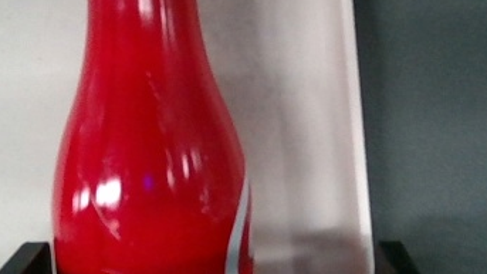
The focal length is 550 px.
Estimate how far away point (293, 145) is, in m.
0.174
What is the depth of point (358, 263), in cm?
17.3
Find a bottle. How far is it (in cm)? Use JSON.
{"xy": [151, 178], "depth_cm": 12.8}
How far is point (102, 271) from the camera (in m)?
0.127
